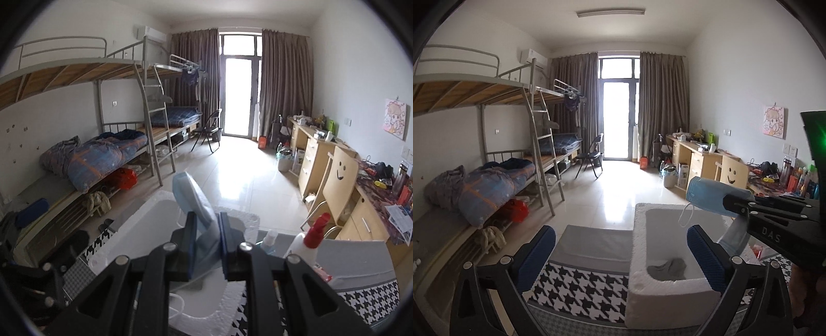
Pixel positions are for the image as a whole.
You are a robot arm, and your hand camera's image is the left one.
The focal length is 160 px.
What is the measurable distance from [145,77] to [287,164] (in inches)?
87.20

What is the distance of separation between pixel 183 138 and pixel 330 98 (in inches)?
108.70

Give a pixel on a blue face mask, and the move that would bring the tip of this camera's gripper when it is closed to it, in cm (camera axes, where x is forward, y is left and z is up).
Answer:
[198,201], offset (-1.2, 0.7, 1.8)

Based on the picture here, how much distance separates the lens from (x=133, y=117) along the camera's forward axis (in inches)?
103.33

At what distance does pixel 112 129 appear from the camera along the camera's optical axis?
2.059m

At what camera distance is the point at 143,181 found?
1.913m

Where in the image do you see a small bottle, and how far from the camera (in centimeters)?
[269, 239], 23.0 centimeters

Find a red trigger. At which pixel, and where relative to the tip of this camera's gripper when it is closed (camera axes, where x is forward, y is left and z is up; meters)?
(314, 235), offset (0.042, -0.146, -0.045)

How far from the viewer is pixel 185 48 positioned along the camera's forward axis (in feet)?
9.103

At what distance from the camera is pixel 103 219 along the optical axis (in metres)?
1.272

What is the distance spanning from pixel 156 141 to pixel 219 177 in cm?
94.9

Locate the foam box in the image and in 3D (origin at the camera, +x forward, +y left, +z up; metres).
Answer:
(154,225), at (0.228, 0.080, -0.075)

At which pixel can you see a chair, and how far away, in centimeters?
(338, 179), 79.1 centimeters

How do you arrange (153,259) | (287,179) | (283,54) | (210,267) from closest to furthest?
(153,259), (210,267), (287,179), (283,54)

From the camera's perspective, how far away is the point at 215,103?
126.89 inches

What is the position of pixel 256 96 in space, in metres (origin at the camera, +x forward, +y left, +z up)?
(3.047, -1.099, 1.743)

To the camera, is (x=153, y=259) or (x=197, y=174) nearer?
(x=153, y=259)

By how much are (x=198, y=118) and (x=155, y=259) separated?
3.401 meters

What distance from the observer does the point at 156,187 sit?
71.03 inches

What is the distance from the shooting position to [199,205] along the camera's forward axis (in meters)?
0.115

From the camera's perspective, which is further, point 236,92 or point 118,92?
point 236,92

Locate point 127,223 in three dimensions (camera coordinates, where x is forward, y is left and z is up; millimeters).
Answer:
(188, 106, -63)
